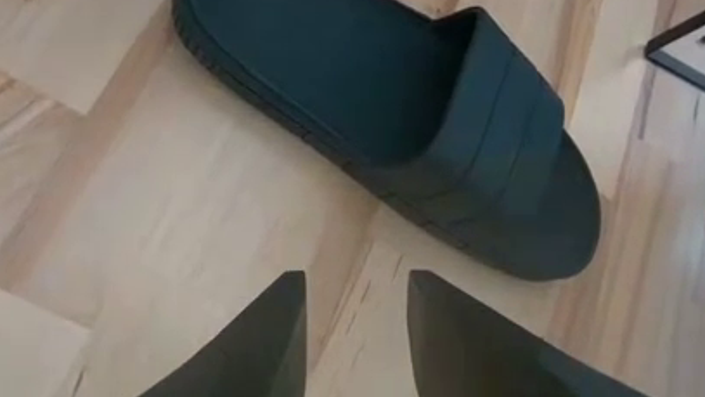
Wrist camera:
(1) Depth of point (666, 274) minus depth of point (271, 137) in millimetres?
Solution: That's about 79 mm.
(2) Depth of point (392, 84) minus depth of point (499, 394) in millimetres?
Solution: That's about 198 mm.
(3) Depth of point (700, 132) minus depth of point (187, 285) in millimetres?
Solution: That's about 152 mm.
(4) Quick one: depth of point (49, 214) in millimetres?
Solution: Looks like 220 mm.
(5) How far would I have to move to get from point (499, 394) to point (271, 137) in a straight line in millimetres?
Solution: The distance is about 211 mm.
(6) Taking depth into account, what's the distance between point (49, 214) and point (187, 285) in millimetres?
Solution: Roughly 63 mm in a straight line.
